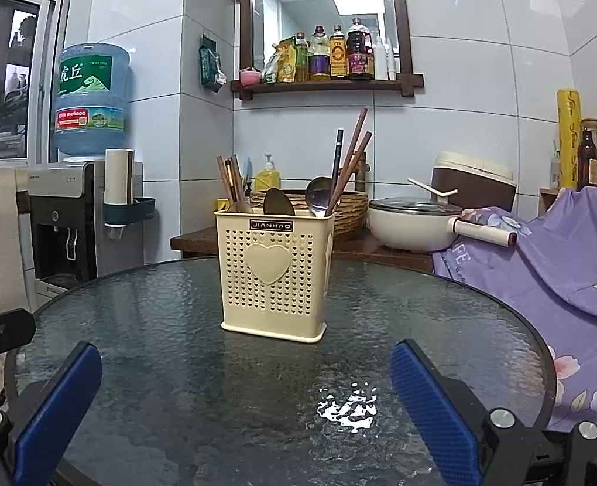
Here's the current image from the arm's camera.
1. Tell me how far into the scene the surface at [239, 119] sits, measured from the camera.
About 146.1 centimetres
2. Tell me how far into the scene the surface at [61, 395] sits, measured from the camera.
About 7.4 centimetres
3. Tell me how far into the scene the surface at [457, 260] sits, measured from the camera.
About 88.6 centimetres
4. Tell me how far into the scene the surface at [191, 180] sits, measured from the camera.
About 120.2 centimetres
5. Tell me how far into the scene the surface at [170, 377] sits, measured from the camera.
About 33.8 centimetres
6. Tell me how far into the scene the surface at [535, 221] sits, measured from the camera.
About 97.5 centimetres
